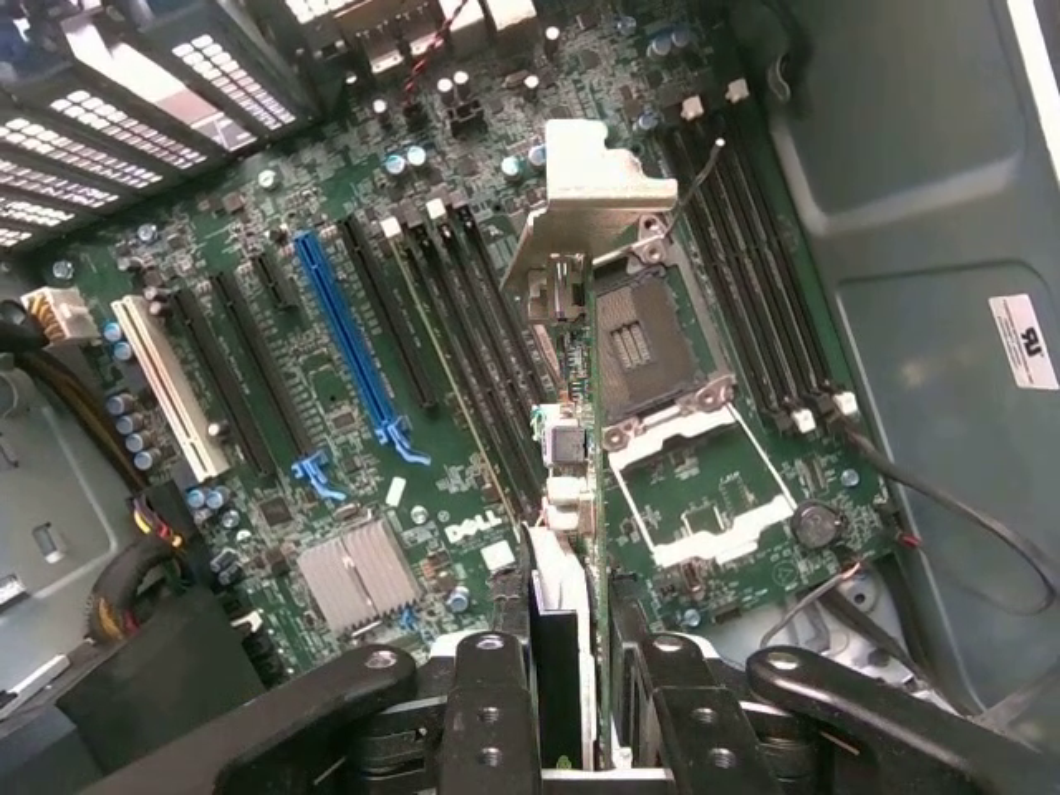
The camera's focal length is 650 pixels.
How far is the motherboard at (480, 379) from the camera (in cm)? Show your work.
Real span ≈ 30.5 cm
Opposite edges: (186, 500), (806, 247)
Apparent span = sqrt((806 - 186)^2 + (500 - 247)^2) = 670 px
Distance from the camera = focal length * real span / apparent span = 650 * 30.5 / 670 = 29.6 cm
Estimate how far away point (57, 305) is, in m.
0.269
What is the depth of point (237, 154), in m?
0.282
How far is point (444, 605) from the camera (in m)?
0.312
